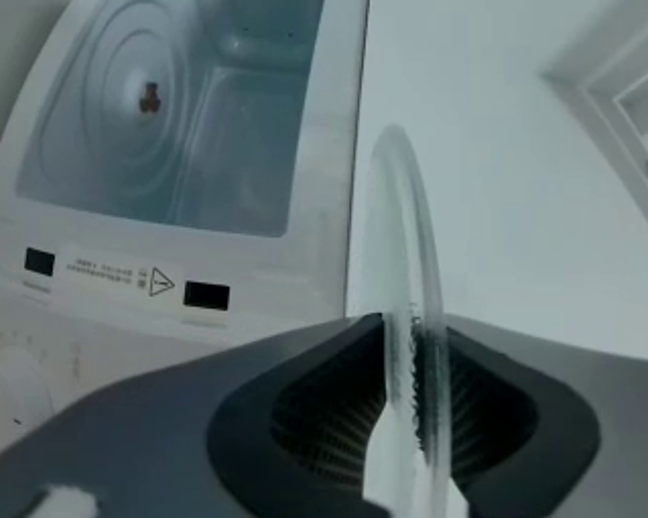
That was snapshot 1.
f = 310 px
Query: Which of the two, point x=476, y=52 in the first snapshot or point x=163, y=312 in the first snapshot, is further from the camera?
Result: It's point x=476, y=52 in the first snapshot.
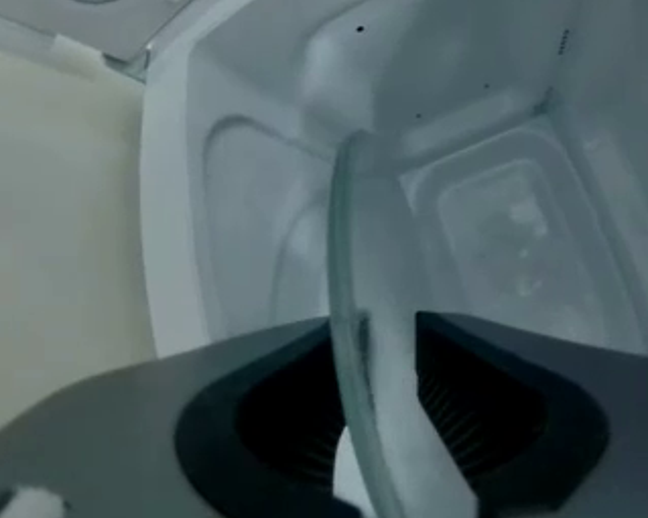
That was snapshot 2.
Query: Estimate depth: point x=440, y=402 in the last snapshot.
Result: Somewhere near 98 mm.
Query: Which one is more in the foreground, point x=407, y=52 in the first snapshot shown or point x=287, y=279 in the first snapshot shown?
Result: Point x=287, y=279 in the first snapshot shown is closest.
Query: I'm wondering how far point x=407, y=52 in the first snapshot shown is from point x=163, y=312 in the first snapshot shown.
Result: 678 mm
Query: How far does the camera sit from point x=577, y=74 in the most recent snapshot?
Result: Its depth is about 136 mm.
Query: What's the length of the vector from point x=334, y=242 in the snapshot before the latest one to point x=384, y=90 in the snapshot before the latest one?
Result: Looks like 519 mm.
